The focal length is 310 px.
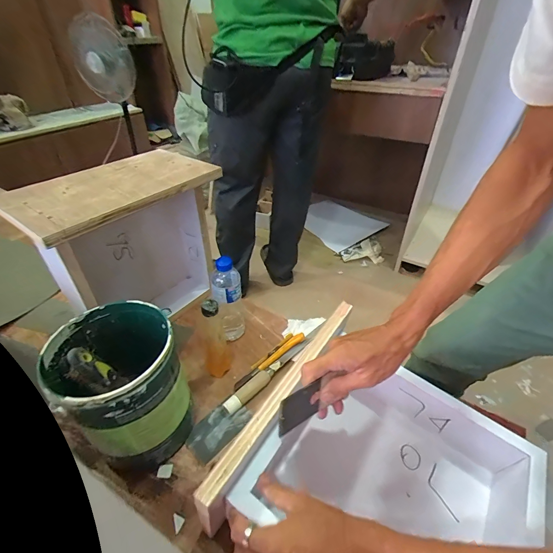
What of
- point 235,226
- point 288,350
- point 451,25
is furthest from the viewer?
point 451,25

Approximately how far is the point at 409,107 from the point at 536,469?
112.3 centimetres

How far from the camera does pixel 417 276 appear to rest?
1.569 m

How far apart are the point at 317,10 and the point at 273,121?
29.4 cm

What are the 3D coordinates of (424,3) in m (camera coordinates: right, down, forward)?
(0.699, -1.287, 1.483)

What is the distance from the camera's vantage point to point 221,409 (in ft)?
1.956

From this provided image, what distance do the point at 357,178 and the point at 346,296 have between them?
39.53 inches

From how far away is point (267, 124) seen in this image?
3.313ft

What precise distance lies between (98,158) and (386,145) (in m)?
1.945

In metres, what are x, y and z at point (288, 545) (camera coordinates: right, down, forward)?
(0.012, 0.255, 0.298)

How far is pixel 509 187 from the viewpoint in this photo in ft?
1.119

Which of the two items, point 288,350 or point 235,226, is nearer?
point 288,350

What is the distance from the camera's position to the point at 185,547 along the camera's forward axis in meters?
0.441

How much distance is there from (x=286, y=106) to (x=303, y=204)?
422mm

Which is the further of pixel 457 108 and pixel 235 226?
pixel 457 108

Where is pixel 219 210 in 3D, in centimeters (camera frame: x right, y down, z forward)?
(-21.0, -24.2, 115.4)

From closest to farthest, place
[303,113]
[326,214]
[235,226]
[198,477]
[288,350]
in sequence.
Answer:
[198,477]
[288,350]
[303,113]
[235,226]
[326,214]

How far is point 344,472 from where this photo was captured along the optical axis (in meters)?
0.484

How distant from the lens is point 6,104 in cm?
151.5

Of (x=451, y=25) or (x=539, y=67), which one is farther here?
(x=451, y=25)

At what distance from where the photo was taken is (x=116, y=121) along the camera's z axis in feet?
6.776

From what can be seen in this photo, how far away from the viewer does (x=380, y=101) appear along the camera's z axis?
3.701 feet

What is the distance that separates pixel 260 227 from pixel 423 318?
1.541m
